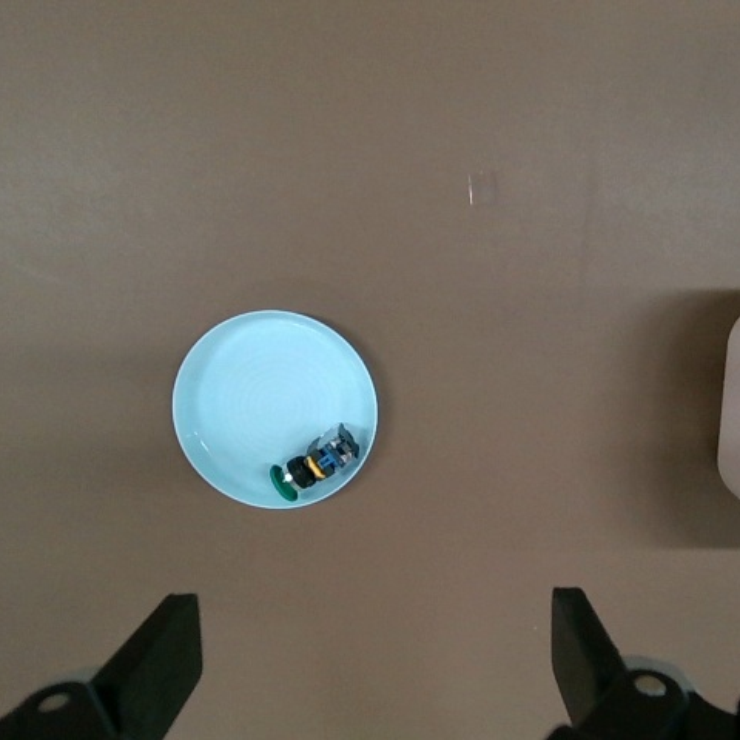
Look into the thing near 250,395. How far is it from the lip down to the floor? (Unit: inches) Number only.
0.7
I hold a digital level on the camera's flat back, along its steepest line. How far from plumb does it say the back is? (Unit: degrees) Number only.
80
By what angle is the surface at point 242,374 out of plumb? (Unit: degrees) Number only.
88
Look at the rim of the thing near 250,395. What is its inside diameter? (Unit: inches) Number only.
6.9
